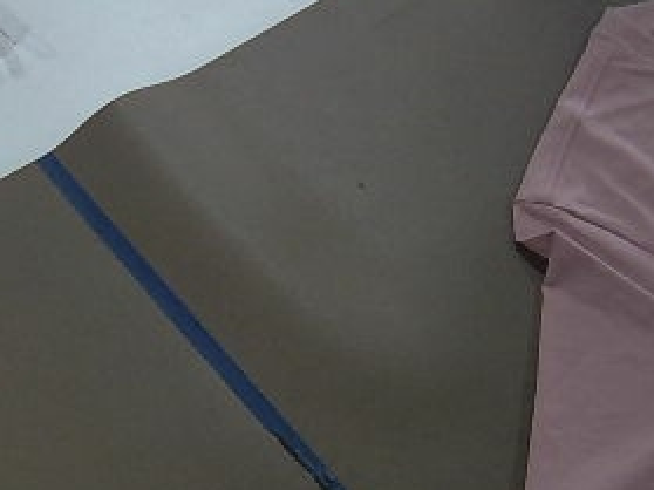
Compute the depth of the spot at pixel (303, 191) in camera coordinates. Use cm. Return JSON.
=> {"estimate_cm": 56.7}
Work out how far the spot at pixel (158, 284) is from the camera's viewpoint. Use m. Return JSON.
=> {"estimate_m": 0.526}
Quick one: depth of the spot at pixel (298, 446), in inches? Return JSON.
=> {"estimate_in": 19.0}
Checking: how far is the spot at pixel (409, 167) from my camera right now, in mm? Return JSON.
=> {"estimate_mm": 581}
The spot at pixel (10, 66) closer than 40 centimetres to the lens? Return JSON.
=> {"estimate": false}
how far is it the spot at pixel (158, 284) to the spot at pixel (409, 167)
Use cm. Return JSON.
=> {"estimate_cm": 14.7}
